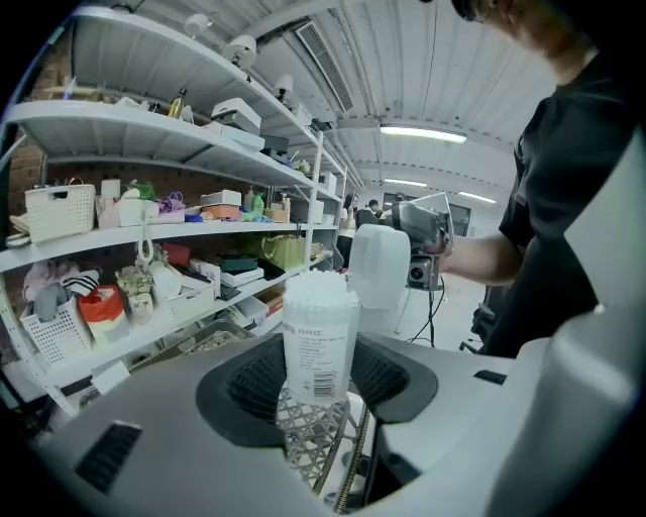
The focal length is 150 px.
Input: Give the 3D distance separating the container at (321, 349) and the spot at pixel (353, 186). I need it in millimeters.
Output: roughly 5895mm
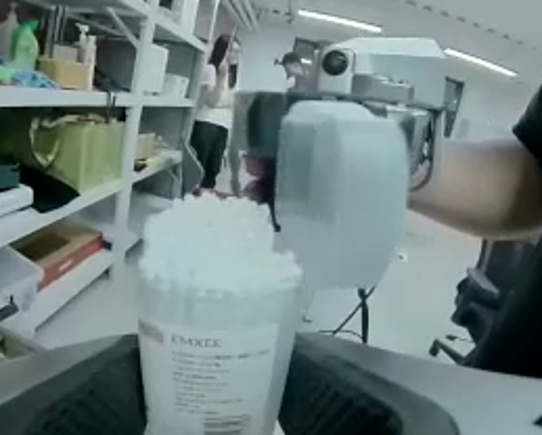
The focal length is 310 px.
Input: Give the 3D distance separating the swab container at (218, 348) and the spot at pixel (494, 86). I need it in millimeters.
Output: roughly 5829mm
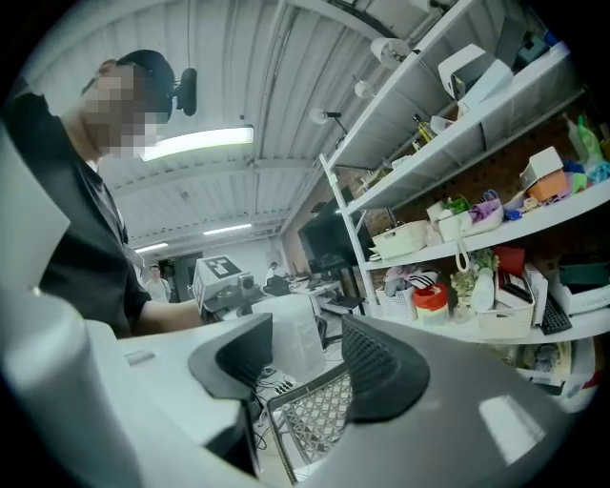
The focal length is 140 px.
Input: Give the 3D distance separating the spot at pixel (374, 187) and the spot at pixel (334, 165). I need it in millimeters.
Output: roughly 449mm
